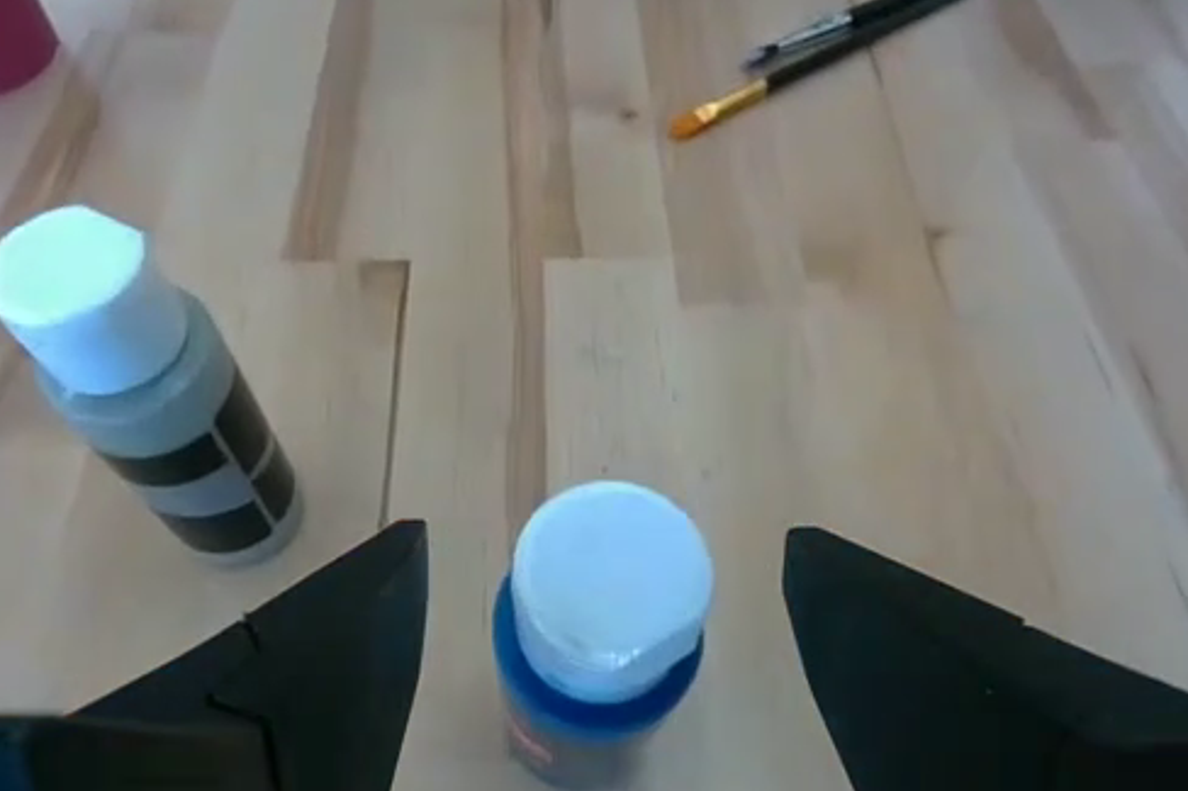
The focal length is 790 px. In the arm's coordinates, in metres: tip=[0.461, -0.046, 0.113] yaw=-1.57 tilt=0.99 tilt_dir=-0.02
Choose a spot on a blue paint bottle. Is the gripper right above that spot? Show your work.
Blue paint bottle: at (600, 629)
Where the gripper would land: (610, 556)
Gap right in the picture ≈ -0.002 m
Gap up in the picture ≈ -0.011 m
Picture right, in the arm's axes = (cos(yaw), sin(yaw)) = (cos(-1.57), sin(-1.57)) = (0.001, -1.000)
Picture up, in the arm's axes = (-sin(yaw), cos(yaw)) = (1.000, 0.001)
Move = gap right × picture right + gap up × picture up = -0.002 × (0.001, -1.000) + (-0.011) × (1.000, 0.001) = (-0.011, 0.002) m
Goal = tip + move = (0.461, -0.046) + (-0.011, 0.002) = (0.450, -0.044) m
Distance to move = √((-0.011)² + 0.002²) = 0.011 m
Lined up (within 0.02 m)? 0.011 < 0.02, so yes
